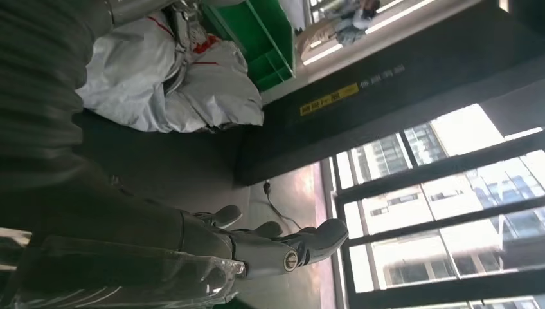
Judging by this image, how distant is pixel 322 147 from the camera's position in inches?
15.14

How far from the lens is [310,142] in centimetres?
38.6

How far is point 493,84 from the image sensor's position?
0.968 ft

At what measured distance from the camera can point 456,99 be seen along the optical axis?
31.2 cm

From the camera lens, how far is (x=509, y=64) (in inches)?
11.23
